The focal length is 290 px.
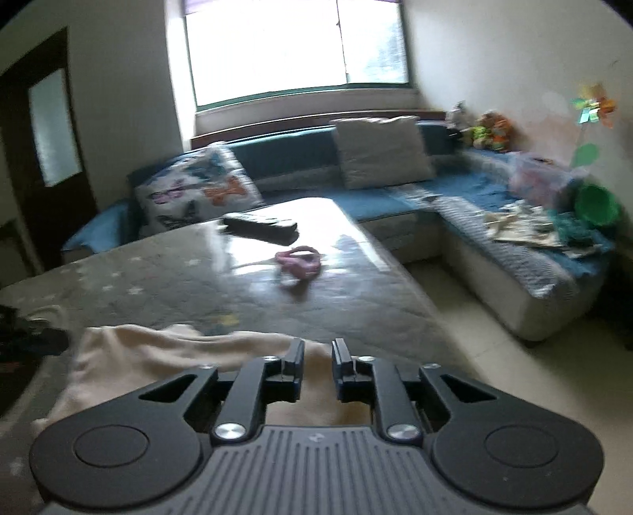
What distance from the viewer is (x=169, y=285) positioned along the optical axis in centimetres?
36.2

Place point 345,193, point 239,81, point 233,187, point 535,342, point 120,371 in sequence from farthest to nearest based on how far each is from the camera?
point 239,81 → point 345,193 → point 233,187 → point 535,342 → point 120,371

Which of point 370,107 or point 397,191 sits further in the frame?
point 370,107

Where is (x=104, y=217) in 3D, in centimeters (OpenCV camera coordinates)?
(-119.3, -32.4, 132.6)

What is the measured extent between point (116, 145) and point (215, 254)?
1.830 meters

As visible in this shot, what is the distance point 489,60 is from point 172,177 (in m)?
2.188

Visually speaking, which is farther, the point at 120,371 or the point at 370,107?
the point at 370,107

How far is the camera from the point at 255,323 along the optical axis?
28.0 centimetres

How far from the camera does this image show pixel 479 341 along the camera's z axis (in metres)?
1.007

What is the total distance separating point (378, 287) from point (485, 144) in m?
1.899

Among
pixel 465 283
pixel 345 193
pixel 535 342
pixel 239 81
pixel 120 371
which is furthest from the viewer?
pixel 239 81

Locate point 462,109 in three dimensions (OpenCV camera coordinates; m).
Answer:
(1.096, -1.240, 1.754)

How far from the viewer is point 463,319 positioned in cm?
112.1

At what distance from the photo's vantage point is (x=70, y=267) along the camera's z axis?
1.573 ft

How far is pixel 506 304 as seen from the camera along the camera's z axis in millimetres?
1001

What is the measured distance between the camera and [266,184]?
1729mm

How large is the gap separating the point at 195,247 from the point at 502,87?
2.061 m

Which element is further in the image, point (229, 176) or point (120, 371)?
point (229, 176)

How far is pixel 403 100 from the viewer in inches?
92.15

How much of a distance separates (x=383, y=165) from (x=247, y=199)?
2.770 feet

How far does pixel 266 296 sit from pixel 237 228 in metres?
0.222

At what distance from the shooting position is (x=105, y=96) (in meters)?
1.321

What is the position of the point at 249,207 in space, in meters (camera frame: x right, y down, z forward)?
(-0.351, -0.352, 1.497)
